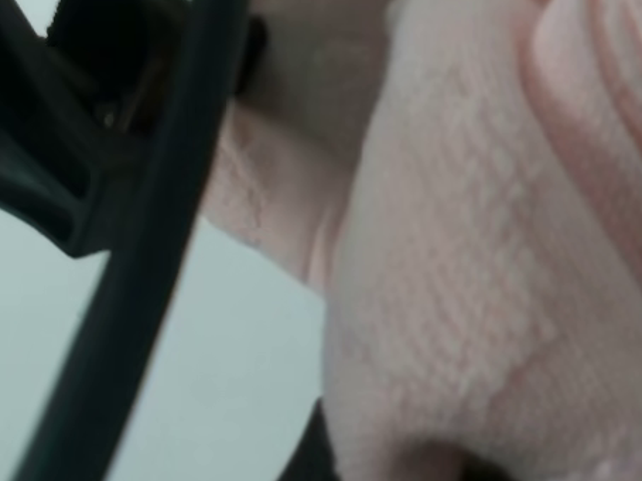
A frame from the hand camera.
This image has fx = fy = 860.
At what distance from the camera does the spot at pixel [266, 334] appear?
A) 21.1 inches B) 9.8 inches
B) 9.8 inches
How much deeper does the spot at pixel [4, 238] sit in the image than the spot at pixel [190, 272]?
A) 2.1 inches B) 1.0 inches
A) 2.1 inches
What is the depth value of the spot at pixel [7, 173]?
A) 1.7 inches B) 3.3 inches C) 0.9 inches D) 6.3 inches
D) 6.3 inches
Who's closer to the camera, the spot at pixel [101, 78] or the spot at pixel [150, 437]?
A) the spot at pixel [150, 437] B) the spot at pixel [101, 78]
B) the spot at pixel [101, 78]
Give the depth of the spot at pixel [282, 423] relative to the camera.
A) 10.0 inches B) 15.8 inches C) 24.9 inches D) 6.3 inches
A) 10.0 inches
